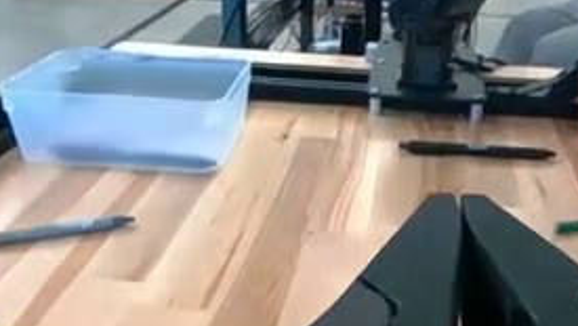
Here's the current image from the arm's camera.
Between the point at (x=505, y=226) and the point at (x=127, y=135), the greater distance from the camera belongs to the point at (x=127, y=135).
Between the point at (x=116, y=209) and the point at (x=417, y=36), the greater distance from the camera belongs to the point at (x=417, y=36).
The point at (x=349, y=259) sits 0.476 m from the camera.
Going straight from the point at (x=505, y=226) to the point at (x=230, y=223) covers 0.442 m.
